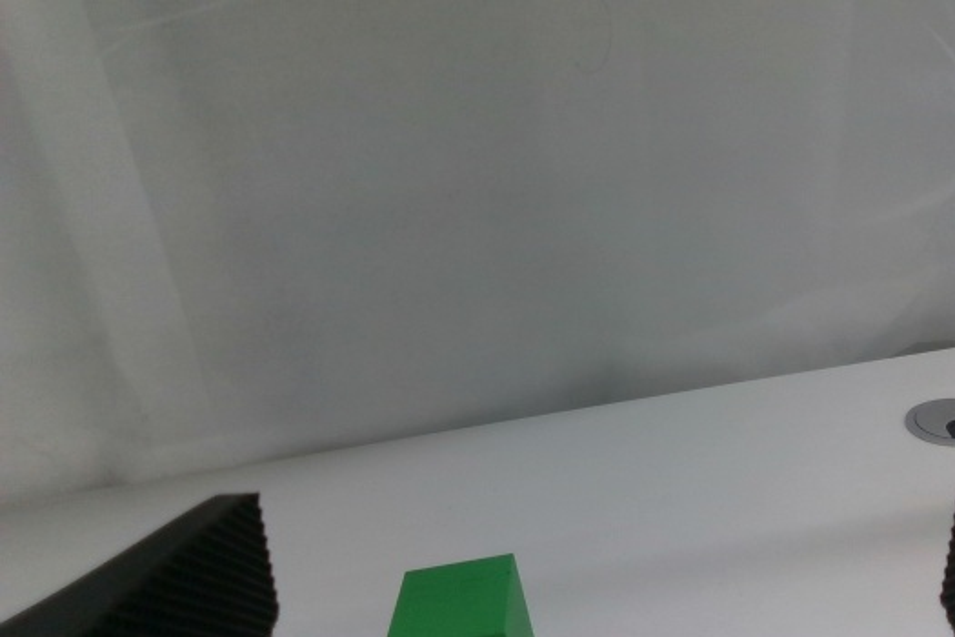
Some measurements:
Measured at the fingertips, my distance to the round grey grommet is 45 cm.
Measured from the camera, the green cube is 33 cm away.
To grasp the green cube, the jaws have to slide left.
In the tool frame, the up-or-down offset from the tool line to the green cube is 15 cm down.
